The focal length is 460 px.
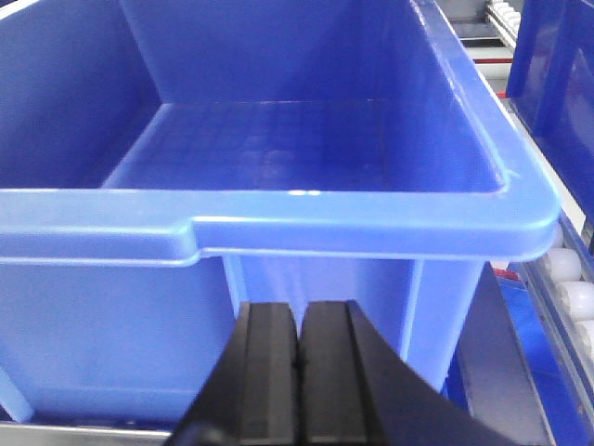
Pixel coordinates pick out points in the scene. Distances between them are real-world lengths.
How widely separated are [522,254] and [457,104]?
94 mm

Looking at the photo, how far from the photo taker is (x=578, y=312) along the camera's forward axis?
0.342 metres

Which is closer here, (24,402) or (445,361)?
(445,361)

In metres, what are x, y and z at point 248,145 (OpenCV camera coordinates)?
(-0.055, -0.072, 0.527)

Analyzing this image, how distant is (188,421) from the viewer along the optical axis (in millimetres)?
73

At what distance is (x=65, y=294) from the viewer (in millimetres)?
201

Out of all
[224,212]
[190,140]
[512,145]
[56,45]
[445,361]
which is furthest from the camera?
[190,140]

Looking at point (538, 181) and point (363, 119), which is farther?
point (363, 119)

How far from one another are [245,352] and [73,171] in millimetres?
430

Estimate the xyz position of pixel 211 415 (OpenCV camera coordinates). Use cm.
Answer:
(-1.4, 3.3, 7.4)

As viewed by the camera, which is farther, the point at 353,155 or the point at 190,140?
the point at 190,140

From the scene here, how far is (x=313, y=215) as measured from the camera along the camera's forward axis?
0.150m

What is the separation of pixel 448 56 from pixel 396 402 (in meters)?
0.231

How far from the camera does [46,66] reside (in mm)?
423

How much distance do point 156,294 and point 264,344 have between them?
116mm

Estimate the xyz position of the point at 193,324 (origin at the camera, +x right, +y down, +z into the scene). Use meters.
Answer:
(-0.046, 0.053, 0.208)

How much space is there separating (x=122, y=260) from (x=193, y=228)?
27 millimetres

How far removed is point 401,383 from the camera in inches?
3.08

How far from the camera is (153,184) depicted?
0.472 metres

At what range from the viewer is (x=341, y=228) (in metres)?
0.149

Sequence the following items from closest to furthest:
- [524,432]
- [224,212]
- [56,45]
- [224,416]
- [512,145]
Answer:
[224,416]
[224,212]
[512,145]
[524,432]
[56,45]

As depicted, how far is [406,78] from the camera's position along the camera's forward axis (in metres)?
0.369

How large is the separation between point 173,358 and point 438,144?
0.179 metres
